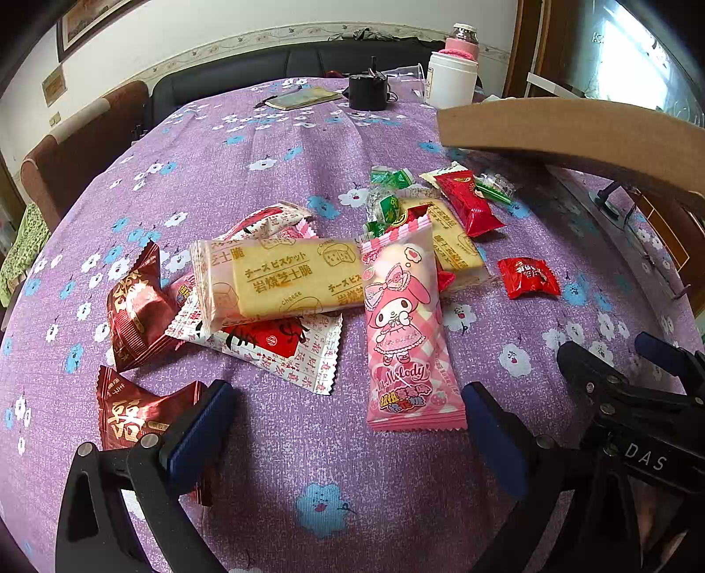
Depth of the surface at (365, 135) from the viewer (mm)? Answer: 249 millimeters.
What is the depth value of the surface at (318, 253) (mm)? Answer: 128 millimeters.
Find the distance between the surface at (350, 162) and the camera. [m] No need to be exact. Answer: 0.22 meters.
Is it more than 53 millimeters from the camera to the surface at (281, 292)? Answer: Yep.
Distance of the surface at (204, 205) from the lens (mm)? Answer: 189 millimeters.
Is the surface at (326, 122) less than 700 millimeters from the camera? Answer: Yep.
